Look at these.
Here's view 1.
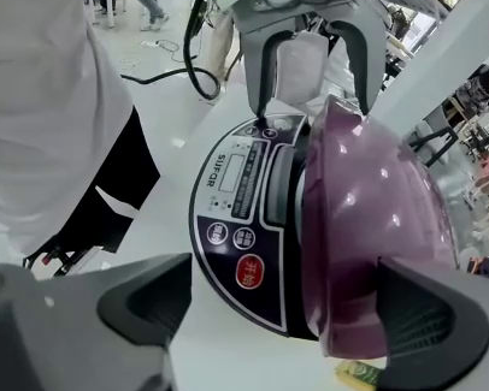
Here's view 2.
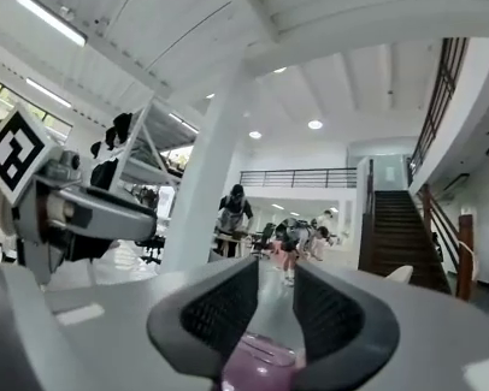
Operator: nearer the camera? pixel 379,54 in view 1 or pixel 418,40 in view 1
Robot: Pixel 379,54 in view 1
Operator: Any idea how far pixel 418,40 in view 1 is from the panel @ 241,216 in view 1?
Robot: 5647 millimeters
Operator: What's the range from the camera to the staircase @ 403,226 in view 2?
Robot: 2939 millimeters
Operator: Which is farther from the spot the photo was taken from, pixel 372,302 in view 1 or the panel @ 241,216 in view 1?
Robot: The panel @ 241,216 in view 1
